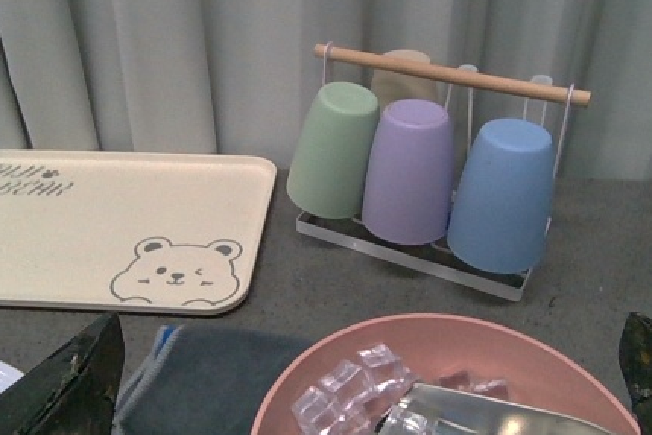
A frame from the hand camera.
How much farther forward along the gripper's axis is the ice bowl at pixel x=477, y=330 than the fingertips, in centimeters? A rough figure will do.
20
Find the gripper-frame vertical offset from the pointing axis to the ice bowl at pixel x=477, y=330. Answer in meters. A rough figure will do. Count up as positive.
-0.19
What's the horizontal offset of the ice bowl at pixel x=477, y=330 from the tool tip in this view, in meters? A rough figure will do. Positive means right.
+0.09
